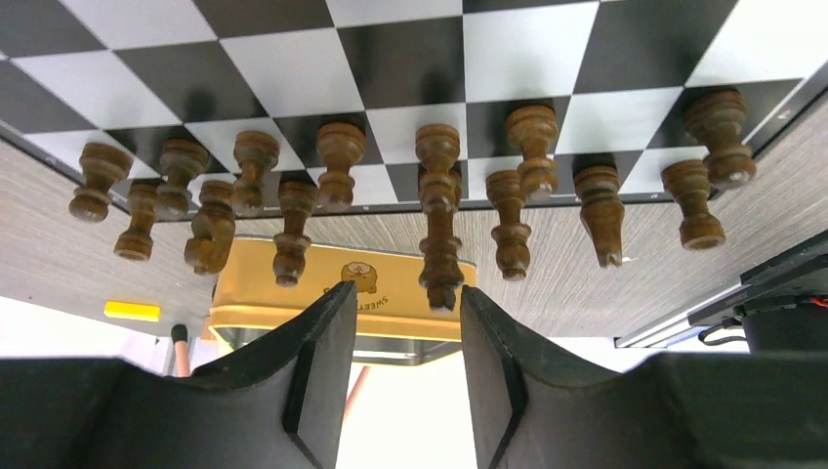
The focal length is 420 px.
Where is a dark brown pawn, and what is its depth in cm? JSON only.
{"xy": [717, 112], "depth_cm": 12.2}
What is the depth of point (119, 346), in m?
0.61
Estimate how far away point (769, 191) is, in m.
0.21
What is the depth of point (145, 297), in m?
0.43
